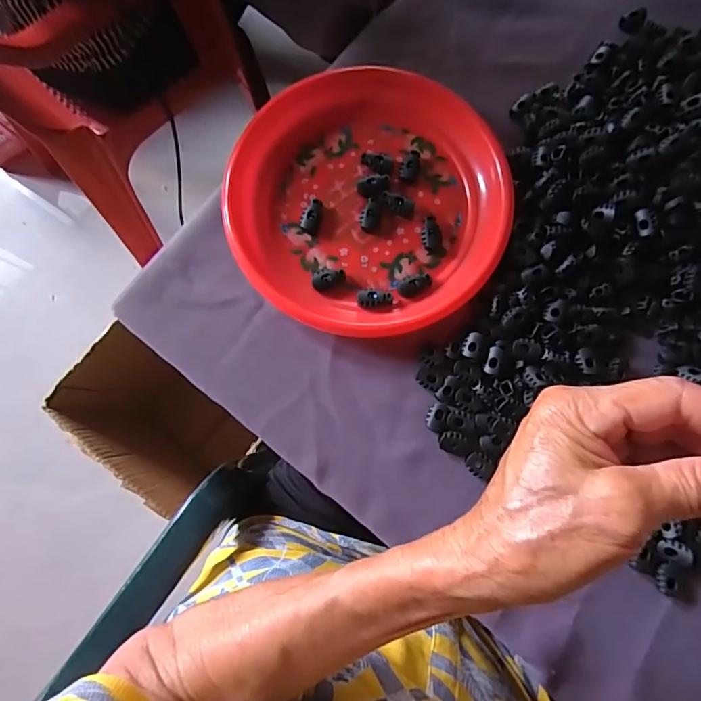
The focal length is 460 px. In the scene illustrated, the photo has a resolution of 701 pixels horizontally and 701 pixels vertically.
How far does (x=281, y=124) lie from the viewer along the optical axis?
1.304 feet

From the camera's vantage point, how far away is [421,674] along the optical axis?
1.009 feet

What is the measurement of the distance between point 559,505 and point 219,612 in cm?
19.2

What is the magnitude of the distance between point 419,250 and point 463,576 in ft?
0.894

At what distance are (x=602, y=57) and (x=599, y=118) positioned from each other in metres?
0.068

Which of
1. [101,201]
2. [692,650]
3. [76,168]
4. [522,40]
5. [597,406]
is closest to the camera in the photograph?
[597,406]

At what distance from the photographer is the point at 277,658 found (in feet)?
0.748

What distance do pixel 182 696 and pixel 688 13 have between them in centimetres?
65.5

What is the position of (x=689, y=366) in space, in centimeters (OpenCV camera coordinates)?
(26.4, 1.2, 36.2)

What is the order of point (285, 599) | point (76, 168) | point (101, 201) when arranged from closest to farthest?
1. point (285, 599)
2. point (76, 168)
3. point (101, 201)

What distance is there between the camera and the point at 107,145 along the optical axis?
26.70 inches

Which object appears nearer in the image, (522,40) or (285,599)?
(285,599)

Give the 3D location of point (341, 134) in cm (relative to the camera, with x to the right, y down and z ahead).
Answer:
(-0.8, -19.2, 41.3)

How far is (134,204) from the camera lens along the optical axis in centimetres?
80.7

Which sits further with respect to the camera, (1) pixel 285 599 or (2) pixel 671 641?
(2) pixel 671 641

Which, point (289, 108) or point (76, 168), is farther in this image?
point (76, 168)

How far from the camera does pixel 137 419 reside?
0.756 meters

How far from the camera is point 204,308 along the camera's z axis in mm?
387

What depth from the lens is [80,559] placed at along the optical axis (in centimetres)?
97.8

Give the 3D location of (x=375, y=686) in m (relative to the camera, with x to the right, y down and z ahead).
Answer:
(0.015, 0.207, 0.287)

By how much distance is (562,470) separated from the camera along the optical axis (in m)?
0.169

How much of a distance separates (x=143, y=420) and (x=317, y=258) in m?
0.524

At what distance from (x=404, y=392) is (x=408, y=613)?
19.0 centimetres
